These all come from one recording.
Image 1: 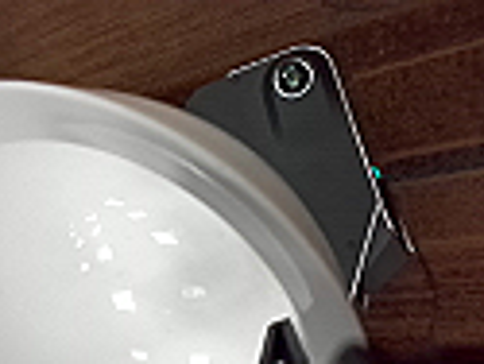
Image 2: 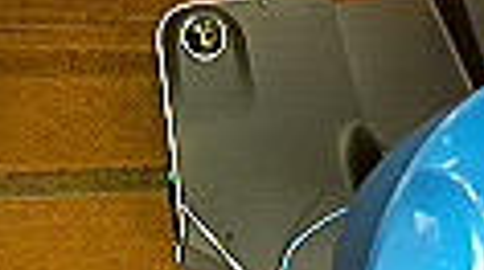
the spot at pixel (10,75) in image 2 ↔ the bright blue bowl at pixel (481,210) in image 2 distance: 0.753 meters
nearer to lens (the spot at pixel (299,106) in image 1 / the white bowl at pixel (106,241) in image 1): The white bowl at pixel (106,241) in image 1
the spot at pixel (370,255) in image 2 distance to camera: 0.112 meters
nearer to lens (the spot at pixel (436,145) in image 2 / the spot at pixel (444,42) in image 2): The spot at pixel (436,145) in image 2
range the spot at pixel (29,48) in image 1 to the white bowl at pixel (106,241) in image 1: 1.114 meters
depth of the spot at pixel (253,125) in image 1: 0.542 meters
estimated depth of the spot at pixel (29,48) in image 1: 1.035 meters
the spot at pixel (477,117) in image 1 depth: 0.638 meters
